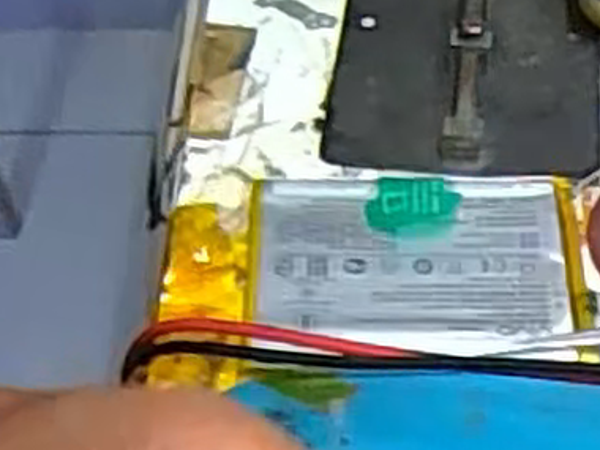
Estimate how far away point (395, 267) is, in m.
0.312
